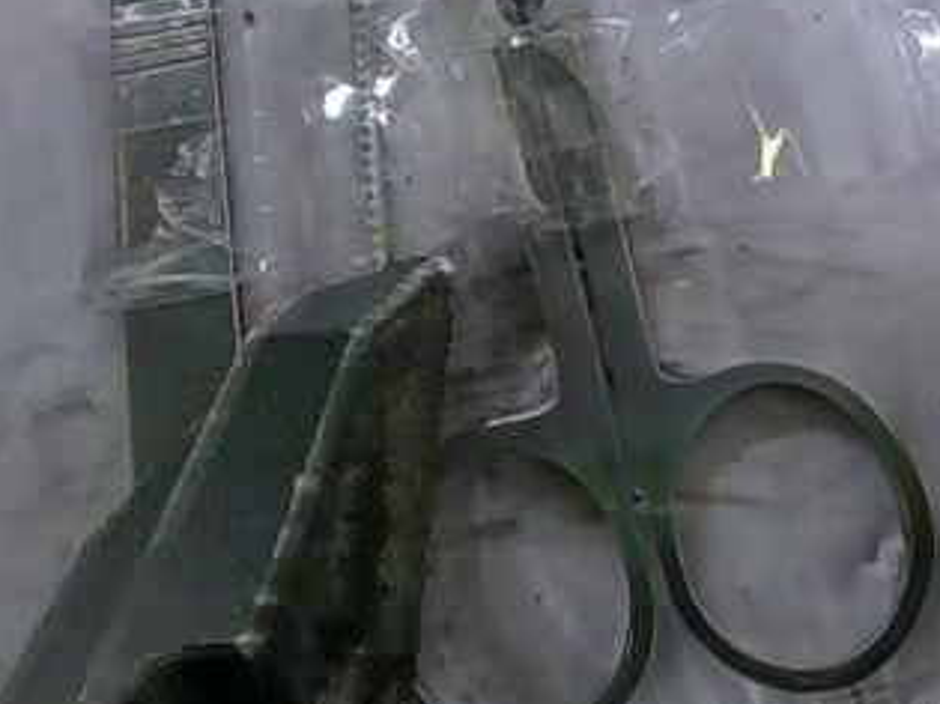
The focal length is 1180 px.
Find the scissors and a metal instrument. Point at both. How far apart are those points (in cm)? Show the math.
Scissors: at (622, 431), depth ≈ 10.3 cm
Metal instrument: at (171, 156), depth ≈ 11.4 cm
Gap across the image ≈ 5.0 cm
Depth gap = 11.4 − 10.3 = 1.1 cm
Distance = √(gap across the image² + depth gap²) = √(5.0² + 1.1²) = 5.1 cm
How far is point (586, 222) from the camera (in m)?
0.110
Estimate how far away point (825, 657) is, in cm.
9.7
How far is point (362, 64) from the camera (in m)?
0.116
